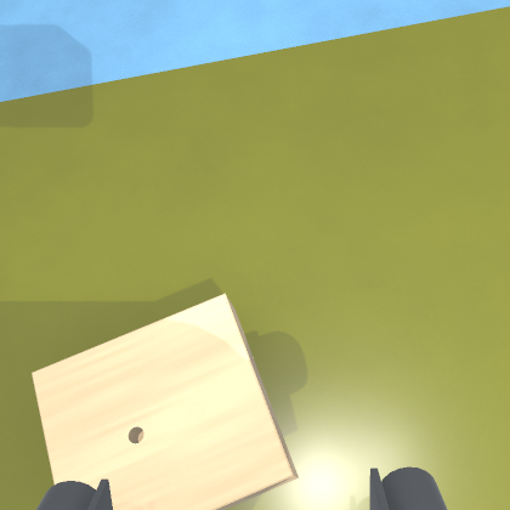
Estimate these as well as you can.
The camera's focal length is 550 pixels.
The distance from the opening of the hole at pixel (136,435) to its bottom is 0.9 cm.
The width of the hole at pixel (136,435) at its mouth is 0.5 cm.
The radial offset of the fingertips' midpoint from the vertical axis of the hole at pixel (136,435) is 4.9 cm.
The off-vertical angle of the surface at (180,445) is 90 degrees.
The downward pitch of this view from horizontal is 64 degrees.
